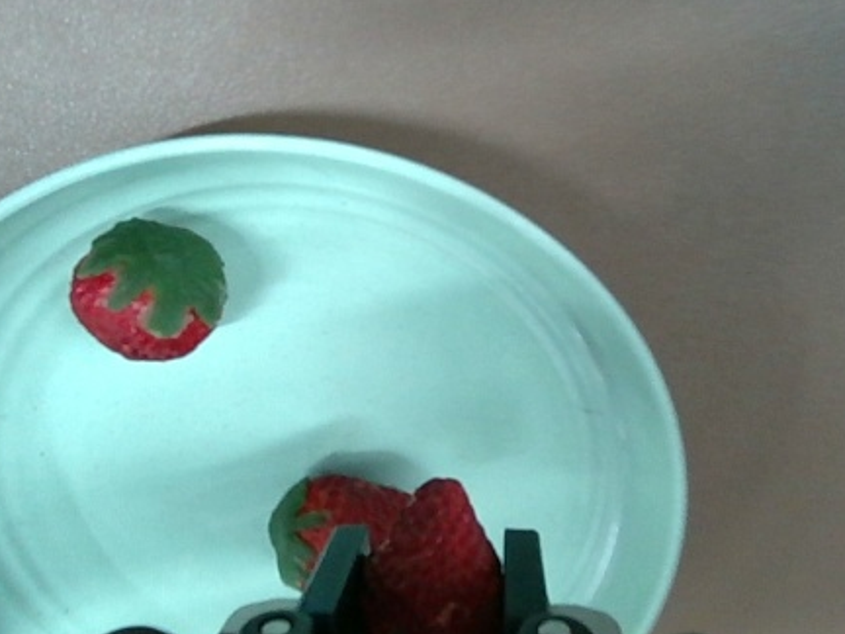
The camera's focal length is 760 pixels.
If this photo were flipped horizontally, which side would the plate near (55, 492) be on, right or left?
right
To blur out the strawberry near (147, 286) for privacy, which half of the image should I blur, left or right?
left
